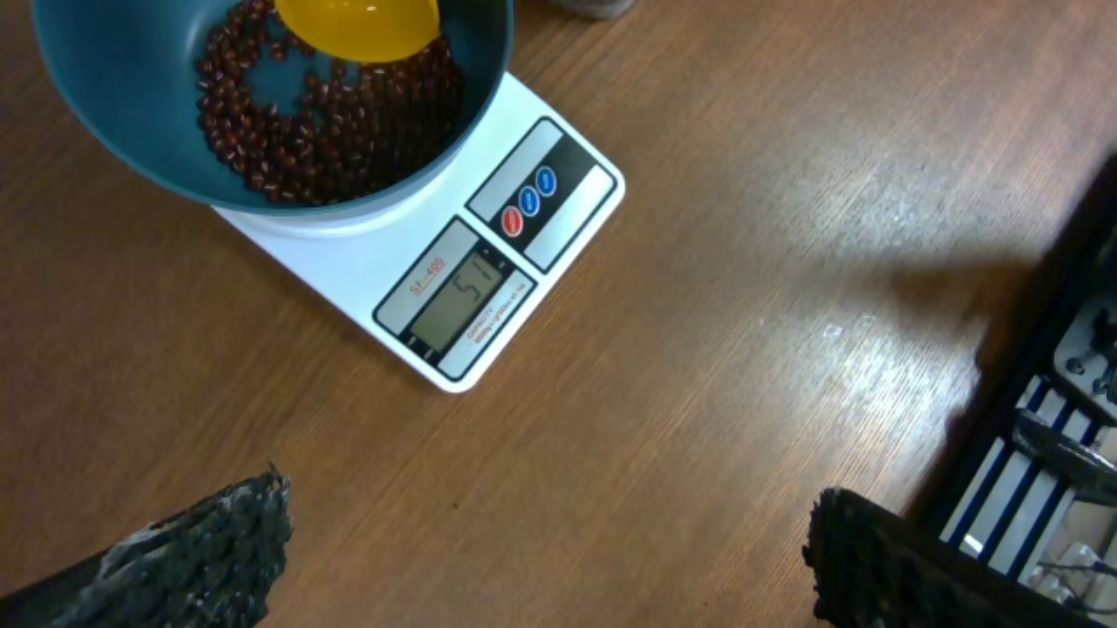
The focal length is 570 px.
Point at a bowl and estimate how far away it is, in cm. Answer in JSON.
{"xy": [123, 46], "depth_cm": 22.7}
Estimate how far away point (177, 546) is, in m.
0.069
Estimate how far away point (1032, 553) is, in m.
0.327
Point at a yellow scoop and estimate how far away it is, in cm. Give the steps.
Position in the image: (374, 32)
Opposite edges: (294, 31), (438, 31)
Apparent span = 438 - 294 = 144 px
Actual span: about 6.8 cm
Depth = focal length * actual span / apparent span = 570 * 6.8 / 144 = 26.9 cm
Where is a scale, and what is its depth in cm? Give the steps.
Position in the image: (437, 267)
Opposite edges: (337, 307), (516, 80)
Apparent span = sqrt((516 - 337)^2 + (307 - 80)^2) = 289 px
Actual span: about 15.2 cm
Depth = focal length * actual span / apparent span = 570 * 15.2 / 289 = 30.0 cm
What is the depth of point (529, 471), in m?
0.304
